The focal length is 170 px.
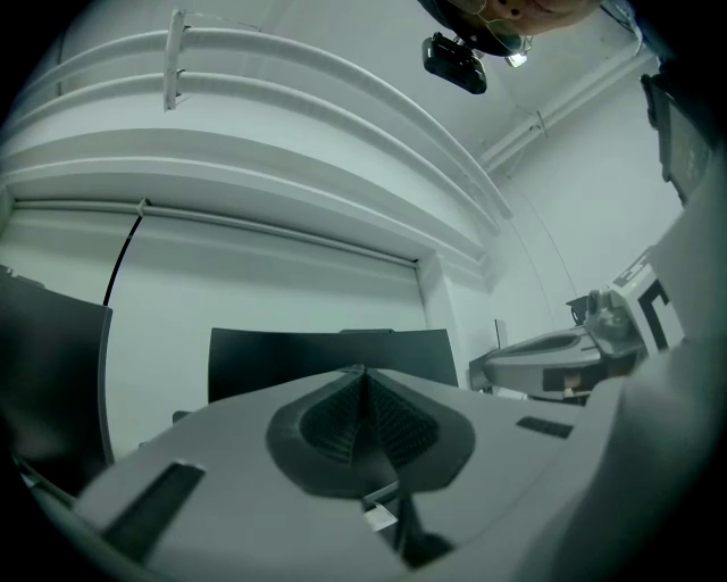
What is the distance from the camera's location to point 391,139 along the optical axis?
65.2 cm

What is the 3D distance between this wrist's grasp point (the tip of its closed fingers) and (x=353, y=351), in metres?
0.19

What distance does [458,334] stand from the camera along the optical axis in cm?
97.3

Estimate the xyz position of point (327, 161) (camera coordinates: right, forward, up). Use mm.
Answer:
(-181, 741, 637)

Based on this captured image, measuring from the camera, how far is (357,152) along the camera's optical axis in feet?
3.07

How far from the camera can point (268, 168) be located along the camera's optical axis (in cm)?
67.9

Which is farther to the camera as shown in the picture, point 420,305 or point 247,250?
point 420,305

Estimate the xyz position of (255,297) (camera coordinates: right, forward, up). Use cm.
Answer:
(-45.9, 65.3, -3.8)

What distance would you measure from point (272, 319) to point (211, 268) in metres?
0.34

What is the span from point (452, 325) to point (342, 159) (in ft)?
3.90

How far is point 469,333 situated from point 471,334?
42 mm

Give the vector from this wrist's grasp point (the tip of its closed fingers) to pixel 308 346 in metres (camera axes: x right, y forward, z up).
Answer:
(-0.095, 0.146, -0.038)

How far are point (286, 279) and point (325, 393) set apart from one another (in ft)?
2.53

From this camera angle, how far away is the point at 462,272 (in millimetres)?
1384

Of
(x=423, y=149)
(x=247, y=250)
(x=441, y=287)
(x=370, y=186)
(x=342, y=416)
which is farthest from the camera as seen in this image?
(x=423, y=149)

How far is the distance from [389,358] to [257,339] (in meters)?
0.24

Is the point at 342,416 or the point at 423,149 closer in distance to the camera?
the point at 342,416

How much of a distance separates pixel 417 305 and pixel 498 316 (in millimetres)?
1120

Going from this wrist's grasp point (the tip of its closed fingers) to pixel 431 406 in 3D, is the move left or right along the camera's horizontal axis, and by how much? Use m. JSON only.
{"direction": "right", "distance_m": 0.018}

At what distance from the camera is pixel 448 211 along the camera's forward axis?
140.4 cm

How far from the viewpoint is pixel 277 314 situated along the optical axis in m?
0.68

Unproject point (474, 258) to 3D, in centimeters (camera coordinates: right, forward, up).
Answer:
(125.9, 174.4, 33.8)

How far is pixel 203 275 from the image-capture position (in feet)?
1.82

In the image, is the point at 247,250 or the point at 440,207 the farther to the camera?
the point at 440,207

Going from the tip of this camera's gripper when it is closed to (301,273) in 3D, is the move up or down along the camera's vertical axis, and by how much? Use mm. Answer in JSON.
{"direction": "up", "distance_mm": 126}

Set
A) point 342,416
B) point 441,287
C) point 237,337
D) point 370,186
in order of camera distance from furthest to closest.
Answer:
point 441,287 → point 370,186 → point 237,337 → point 342,416

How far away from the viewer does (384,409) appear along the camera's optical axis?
0.268 feet
